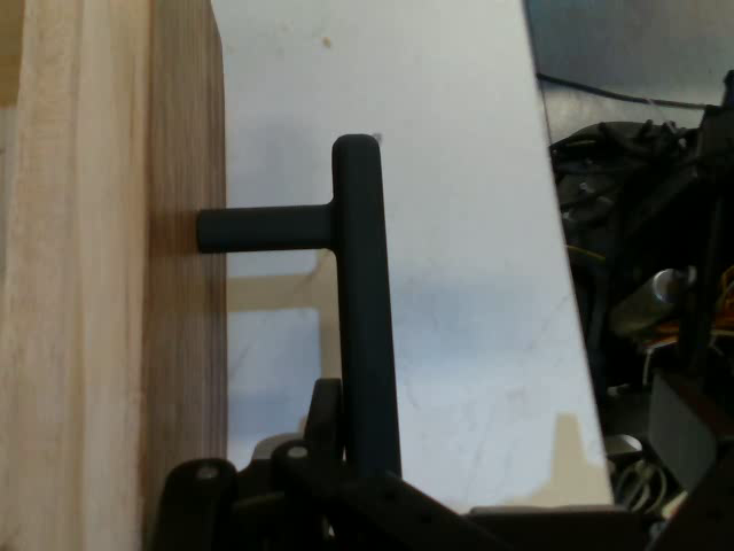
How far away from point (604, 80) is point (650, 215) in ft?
1.309

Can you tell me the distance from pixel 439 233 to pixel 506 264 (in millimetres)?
29

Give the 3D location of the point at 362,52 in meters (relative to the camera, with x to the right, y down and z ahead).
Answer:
(-0.002, -0.095, 0.296)

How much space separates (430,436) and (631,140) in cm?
57.0

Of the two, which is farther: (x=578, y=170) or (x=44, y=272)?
(x=578, y=170)

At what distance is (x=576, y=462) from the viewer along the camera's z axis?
9.95 inches

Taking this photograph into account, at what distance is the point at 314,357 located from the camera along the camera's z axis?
0.858 ft

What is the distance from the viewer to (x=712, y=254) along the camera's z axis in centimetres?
56.8

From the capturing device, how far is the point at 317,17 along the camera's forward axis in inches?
11.81

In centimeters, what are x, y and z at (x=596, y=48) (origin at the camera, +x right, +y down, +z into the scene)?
(32.5, -32.1, 99.3)

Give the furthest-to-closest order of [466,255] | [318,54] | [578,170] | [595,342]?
[578,170] → [595,342] → [318,54] → [466,255]

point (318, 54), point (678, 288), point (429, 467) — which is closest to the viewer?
point (429, 467)

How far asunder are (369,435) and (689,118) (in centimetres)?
95.2

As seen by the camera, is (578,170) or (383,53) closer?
(383,53)

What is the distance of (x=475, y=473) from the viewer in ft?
0.824

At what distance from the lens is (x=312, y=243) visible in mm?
192

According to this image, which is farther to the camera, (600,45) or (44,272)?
(600,45)

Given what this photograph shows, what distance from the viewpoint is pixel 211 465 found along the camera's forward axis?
123 mm

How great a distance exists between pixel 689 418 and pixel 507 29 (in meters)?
0.204

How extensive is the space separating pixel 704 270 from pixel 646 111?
0.469 metres

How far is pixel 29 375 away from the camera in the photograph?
119 millimetres

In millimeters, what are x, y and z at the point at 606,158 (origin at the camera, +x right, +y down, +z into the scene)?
(253, -123, 742)

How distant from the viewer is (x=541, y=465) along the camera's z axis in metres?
0.252
